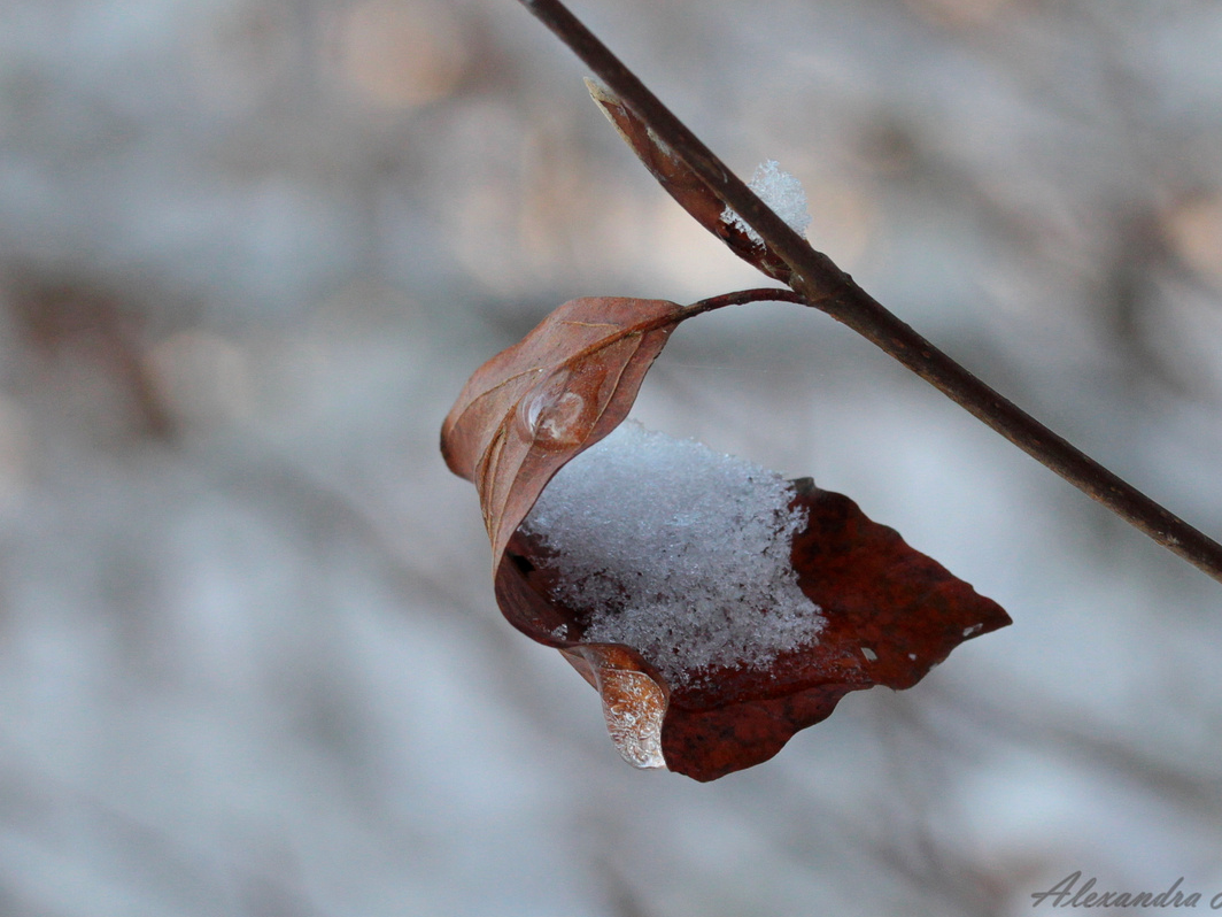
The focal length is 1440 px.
Q1. depth from camera for pixel (752, 567)
(Unit: cm) Leave out the unit.
A1. 12

Q2. Need depth of the clump of white snow at (677, 552) from the camera. (Unit: cm) Leave out the unit.
A2. 12

Q3. Depth of pixel (740, 586) from the viewer (cm)? Leave out the unit.
A3. 11

Q4. Tell me the distance between the camera and pixel (665, 717). (Unit: cm) Leave out the unit.
A4. 10

Q5. Estimate how far from the lens pixel (572, 414) is. (Unit: cm) Leave out the unit.
A5. 10

Q6. Based on this photo, what's the distance between pixel (572, 414) and pixel (752, 567) (cm)? Leave out the unit.
A6. 2

